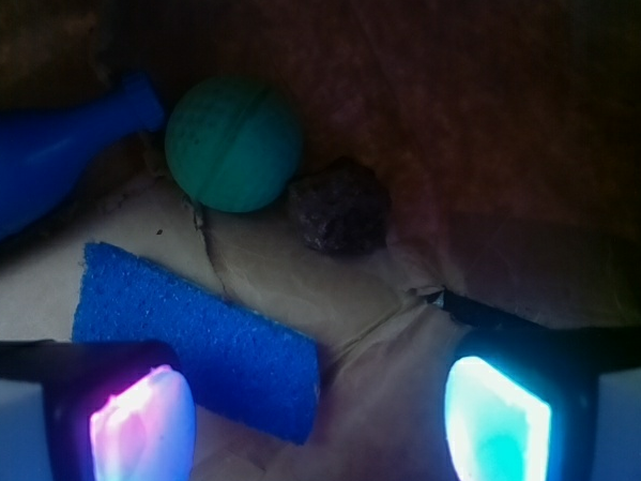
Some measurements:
Checking: how far is pixel <80, 80> from my camera right now? Report lengths in inches. Roughly is fine. Leave out the unit.
5
Camera-to-pixel <281, 238> range? Report lengths in inches. Roughly is fine. Leave out the unit.
5
Please tell me the depth of pixel <155, 149> as seen from the camera. Report lengths in inches. Roughly is fine. Leave out the unit.
5
Pixel <63, 201> is how far from pixel <281, 238>? Report lengths in inches. Roughly is fine. Leave out the unit.
3
Can you tell how far pixel <132, 171> is from the camera? Report lengths in inches. Roughly is fine. Leave out the unit.
5
